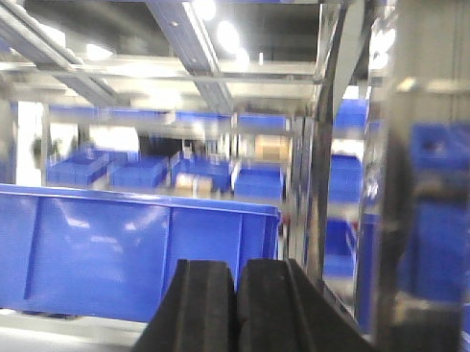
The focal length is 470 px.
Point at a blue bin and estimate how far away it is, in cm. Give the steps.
Pixel: (82, 252)
Edge pixels: (106, 316), (116, 193)
Size in pixels = √((116 − 106)² + (316 − 193)²) = 123 px
True size ≈ 16.8 cm
Distance from the camera = focal length × true size ÷ size in pixels = 470 × 16.8 ÷ 123 = 64.2 cm
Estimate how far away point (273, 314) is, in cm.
8.9
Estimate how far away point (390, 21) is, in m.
0.229
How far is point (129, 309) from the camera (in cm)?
64.5
